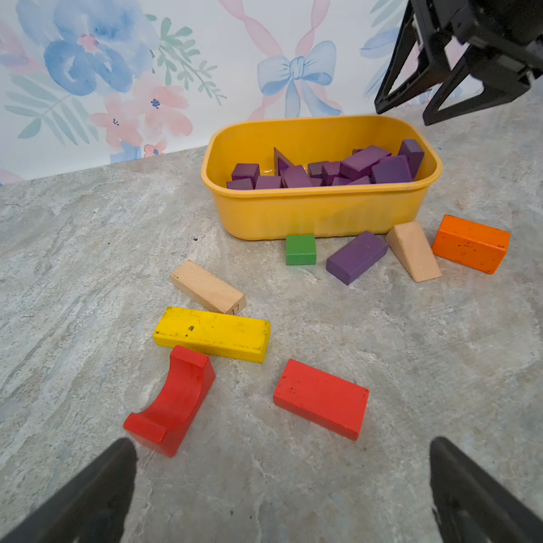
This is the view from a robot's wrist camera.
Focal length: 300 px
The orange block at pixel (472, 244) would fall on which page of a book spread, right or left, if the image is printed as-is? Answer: Right
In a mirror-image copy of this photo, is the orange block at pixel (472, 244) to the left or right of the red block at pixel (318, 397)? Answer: Left
